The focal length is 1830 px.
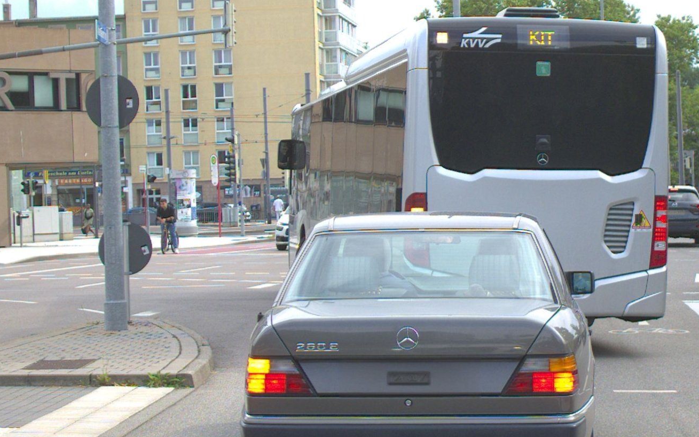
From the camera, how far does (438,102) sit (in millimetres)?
16591

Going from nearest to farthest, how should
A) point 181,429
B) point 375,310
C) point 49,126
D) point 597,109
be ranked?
point 375,310, point 181,429, point 597,109, point 49,126

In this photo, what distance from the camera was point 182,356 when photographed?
16648 millimetres

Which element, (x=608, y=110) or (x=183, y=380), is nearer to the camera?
(x=183, y=380)

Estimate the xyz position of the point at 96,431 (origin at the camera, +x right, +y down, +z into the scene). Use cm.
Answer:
(-166, 139, 1209)

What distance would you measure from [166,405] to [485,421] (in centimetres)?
617

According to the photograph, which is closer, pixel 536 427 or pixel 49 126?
pixel 536 427

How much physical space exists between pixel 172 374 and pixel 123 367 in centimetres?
48

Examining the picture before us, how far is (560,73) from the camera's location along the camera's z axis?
54.6 ft

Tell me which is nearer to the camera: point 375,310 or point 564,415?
point 564,415

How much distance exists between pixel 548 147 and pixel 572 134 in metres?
0.25

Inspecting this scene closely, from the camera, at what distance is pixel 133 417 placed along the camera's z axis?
1286 centimetres

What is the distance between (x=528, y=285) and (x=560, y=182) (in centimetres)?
783

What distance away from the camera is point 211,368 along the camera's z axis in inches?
606

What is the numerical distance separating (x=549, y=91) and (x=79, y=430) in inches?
246

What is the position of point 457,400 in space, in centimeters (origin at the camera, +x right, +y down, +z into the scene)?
(46, 78, 782)

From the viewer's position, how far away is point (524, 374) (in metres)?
7.81

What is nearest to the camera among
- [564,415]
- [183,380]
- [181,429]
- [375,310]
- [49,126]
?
[564,415]

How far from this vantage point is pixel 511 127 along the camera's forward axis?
1664 cm

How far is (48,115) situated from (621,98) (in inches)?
1917

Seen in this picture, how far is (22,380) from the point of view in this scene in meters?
14.6

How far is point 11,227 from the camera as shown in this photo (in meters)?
62.7

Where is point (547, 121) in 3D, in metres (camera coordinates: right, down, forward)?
(1.80, -0.88, 16.60)
